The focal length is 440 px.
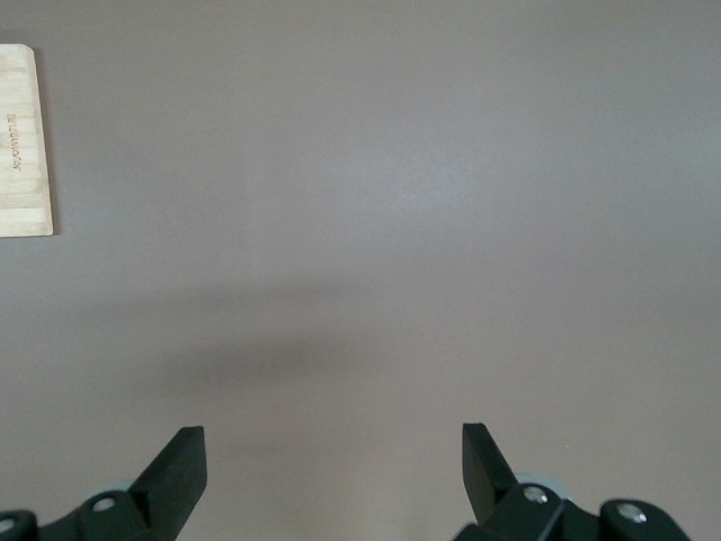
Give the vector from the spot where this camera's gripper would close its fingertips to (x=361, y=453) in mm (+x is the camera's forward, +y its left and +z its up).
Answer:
(458, -7, -200)

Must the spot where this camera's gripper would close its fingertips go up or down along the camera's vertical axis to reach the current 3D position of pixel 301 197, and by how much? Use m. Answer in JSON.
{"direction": "up", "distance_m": 0.159}

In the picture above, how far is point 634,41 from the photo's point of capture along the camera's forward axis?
57.3cm

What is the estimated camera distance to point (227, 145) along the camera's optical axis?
0.572 m

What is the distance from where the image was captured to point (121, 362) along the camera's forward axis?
1.961ft

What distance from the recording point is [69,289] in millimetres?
585

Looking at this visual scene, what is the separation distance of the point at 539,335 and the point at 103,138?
64.7 cm

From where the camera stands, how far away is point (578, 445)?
630 mm

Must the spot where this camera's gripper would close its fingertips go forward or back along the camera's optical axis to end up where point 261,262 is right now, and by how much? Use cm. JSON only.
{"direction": "forward", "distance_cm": 42.5}

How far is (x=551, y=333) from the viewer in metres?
0.611

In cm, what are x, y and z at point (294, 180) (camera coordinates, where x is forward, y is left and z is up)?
(57.9, 9.1, 12.1)

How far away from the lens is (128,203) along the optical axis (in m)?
0.576

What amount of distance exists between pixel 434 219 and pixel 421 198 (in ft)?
0.105

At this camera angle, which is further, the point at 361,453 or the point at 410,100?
the point at 361,453

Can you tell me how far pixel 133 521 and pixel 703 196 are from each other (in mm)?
740

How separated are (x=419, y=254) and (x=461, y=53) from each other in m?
0.269

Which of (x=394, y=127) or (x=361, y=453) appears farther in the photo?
(x=361, y=453)

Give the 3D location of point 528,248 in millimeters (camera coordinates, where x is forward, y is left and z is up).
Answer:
(598, -227, 33)

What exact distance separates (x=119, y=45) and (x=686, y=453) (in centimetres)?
97.0

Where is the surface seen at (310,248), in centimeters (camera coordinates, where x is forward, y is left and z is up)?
(58.9, 7.1, 3.2)

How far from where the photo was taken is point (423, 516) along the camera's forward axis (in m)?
0.634

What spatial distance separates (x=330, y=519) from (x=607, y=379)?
17.65 inches

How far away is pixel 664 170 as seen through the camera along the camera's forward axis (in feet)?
1.942

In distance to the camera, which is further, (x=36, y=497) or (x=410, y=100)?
(x=36, y=497)

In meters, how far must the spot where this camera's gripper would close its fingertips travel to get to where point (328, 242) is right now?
0.438
